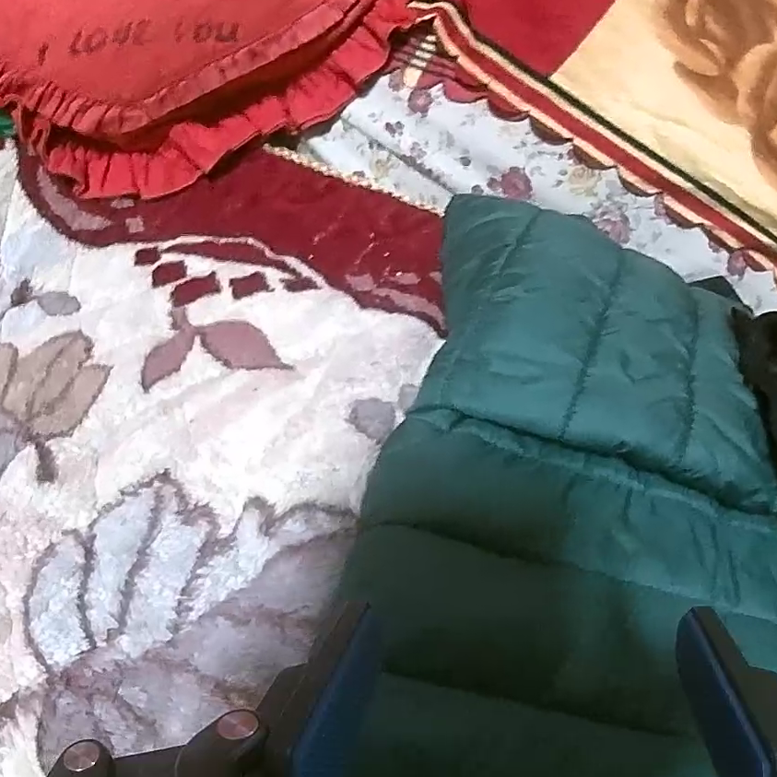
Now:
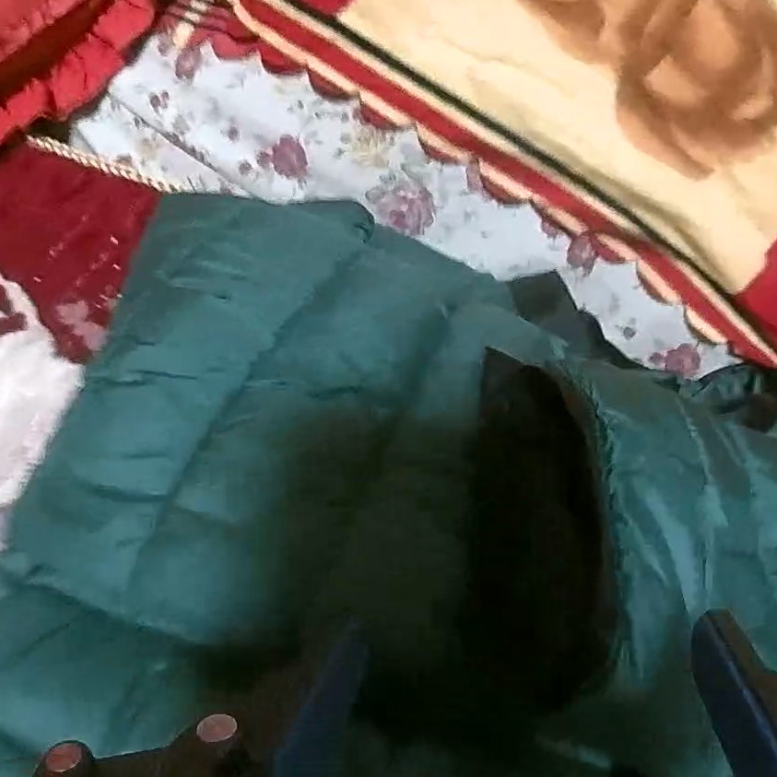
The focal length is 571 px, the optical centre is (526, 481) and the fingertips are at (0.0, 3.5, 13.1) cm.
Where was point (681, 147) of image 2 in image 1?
out of view
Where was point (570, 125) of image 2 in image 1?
[724, 169]
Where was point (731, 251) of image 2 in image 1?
out of view
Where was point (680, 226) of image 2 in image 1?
out of view
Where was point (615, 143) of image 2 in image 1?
[755, 182]
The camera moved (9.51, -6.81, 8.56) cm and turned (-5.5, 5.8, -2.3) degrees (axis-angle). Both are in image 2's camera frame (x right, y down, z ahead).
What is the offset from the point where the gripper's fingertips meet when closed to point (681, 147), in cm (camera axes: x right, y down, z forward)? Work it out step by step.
In image 1: out of view, so can't triangulate
Depth ≈ 26.3 cm
Right of the camera ≈ 8.4 cm
Down from the camera ≈ -18.1 cm
Offset = (right, down, depth) - fingertips = (8.4, -18.1, 26.3) - (0.0, 3.5, 13.1) = (8.4, -21.6, 13.2) cm
Between the fingers? no
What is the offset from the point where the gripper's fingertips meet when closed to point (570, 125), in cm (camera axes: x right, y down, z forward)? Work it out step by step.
In image 1: (724, 169)
Lens distortion: too large to triangulate
Depth ≈ 25.3 cm
Right of the camera ≈ 2.3 cm
Down from the camera ≈ -18.4 cm
Offset = (right, down, depth) - fingertips = (2.3, -18.4, 25.3) - (0.0, 3.5, 13.1) = (2.3, -21.9, 12.2) cm
Between the fingers? no
